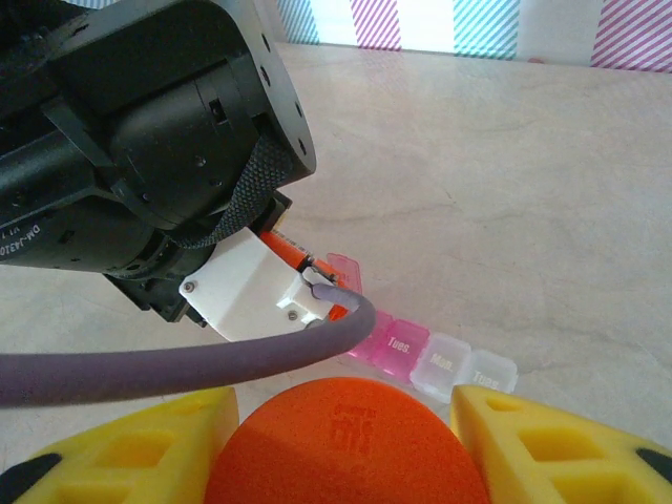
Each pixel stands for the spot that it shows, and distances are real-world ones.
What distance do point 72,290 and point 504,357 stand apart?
438 mm

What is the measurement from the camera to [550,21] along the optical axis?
18.73 inches

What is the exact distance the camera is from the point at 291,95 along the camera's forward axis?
0.153 metres

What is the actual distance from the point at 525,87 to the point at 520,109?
4.8 centimetres

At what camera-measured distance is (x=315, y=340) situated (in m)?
0.091

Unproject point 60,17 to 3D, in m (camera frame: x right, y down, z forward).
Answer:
(-0.093, -0.081, 0.141)

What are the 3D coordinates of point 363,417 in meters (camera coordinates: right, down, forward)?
(0.006, 0.028, 0.072)

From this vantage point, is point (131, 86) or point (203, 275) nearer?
point (131, 86)

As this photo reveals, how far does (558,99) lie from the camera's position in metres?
0.450

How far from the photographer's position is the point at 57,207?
0.132m

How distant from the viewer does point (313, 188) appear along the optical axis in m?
0.458

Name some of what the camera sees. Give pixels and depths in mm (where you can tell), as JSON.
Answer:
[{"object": "orange vial", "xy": [347, 452], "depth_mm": 68}, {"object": "pill organiser", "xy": [415, 352]}]

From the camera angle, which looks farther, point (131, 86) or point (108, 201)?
point (108, 201)

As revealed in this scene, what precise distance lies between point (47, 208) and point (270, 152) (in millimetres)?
74

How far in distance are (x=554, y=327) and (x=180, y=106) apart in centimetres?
27.6

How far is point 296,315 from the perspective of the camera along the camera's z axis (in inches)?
8.66

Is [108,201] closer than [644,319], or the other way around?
[108,201]

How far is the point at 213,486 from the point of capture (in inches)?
2.63
